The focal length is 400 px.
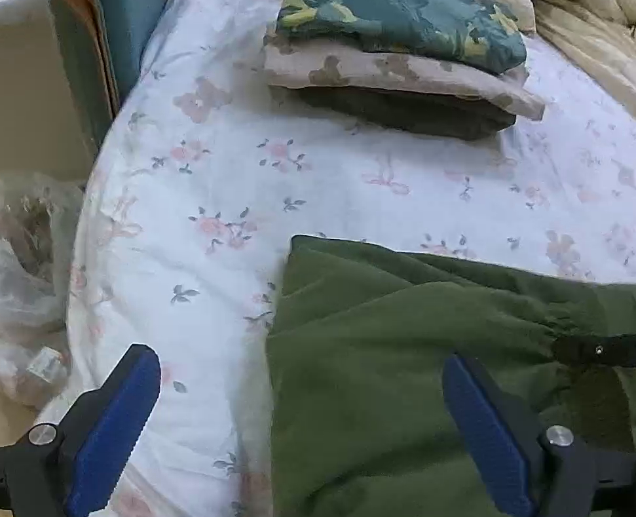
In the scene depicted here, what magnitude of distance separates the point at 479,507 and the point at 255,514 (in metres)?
0.125

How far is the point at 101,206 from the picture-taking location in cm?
31.3

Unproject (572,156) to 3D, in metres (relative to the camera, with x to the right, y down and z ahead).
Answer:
(0.355, -0.136, 0.468)

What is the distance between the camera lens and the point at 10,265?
1.857ft

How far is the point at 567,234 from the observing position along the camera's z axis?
38.9 centimetres

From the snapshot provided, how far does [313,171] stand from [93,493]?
341mm

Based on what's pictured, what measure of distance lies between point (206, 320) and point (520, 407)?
0.225 metres

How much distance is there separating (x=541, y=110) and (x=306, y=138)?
285 millimetres

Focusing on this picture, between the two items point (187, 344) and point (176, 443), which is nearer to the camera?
point (176, 443)

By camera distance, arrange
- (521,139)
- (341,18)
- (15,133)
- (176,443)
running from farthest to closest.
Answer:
1. (15,133)
2. (521,139)
3. (341,18)
4. (176,443)

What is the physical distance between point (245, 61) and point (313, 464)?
0.441m

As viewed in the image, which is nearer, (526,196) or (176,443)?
(176,443)

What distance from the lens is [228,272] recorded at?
0.971ft

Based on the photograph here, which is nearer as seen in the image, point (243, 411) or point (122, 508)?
point (122, 508)

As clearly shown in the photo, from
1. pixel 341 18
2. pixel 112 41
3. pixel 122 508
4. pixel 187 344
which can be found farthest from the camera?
pixel 341 18

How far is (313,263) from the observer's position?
0.907ft

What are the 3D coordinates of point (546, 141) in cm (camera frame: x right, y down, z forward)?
(31.7, -15.7, 47.7)

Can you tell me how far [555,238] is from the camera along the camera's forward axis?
0.382m

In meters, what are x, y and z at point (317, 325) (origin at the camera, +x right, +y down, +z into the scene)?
(0.000, 0.041, 0.247)

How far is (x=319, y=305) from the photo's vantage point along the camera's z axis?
26.1cm

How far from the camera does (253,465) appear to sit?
22.0cm

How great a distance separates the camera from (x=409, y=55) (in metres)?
0.387

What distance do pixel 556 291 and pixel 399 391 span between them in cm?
20.7
